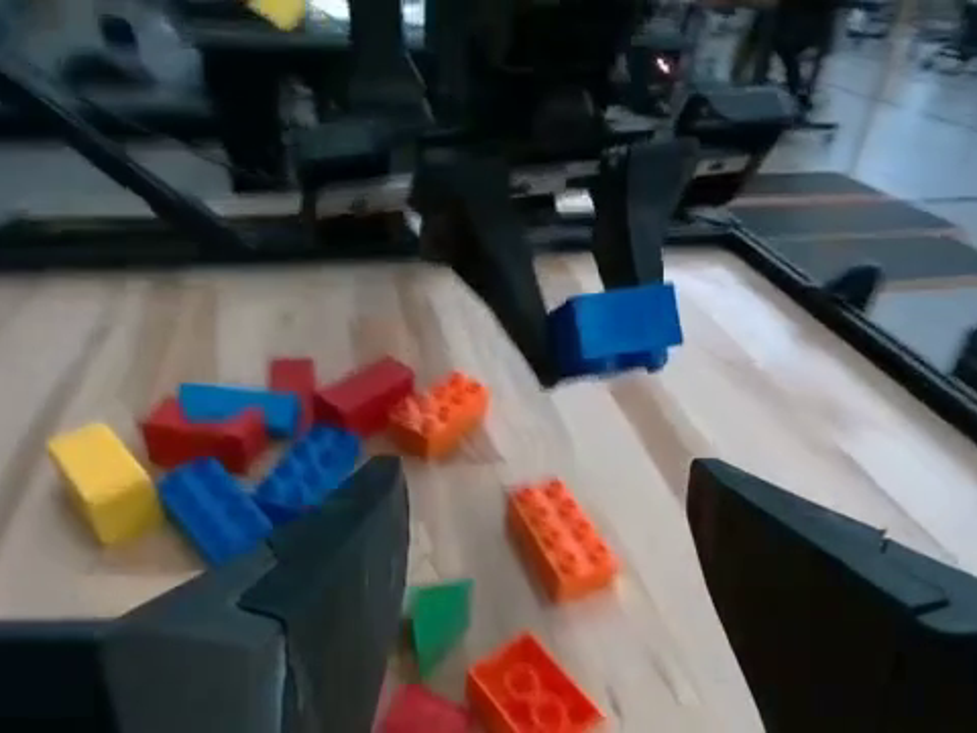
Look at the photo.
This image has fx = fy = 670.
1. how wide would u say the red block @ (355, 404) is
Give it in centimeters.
about 3.8 centimeters
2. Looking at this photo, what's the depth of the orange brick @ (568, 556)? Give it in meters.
about 0.316 meters
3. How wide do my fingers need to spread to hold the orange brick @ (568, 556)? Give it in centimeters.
about 3.8 centimeters
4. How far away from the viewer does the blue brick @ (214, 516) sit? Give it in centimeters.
about 32.2 centimeters
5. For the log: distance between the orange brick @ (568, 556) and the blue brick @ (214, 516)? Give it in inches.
about 6.8 inches
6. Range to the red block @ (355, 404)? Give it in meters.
about 0.390 meters
